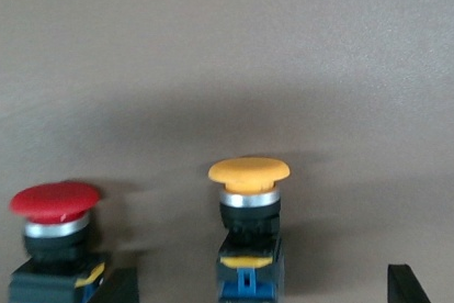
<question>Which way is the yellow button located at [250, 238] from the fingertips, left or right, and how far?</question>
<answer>left by 0.8 cm</answer>
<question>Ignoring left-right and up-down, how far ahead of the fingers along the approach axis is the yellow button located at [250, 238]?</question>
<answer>4.0 cm</answer>
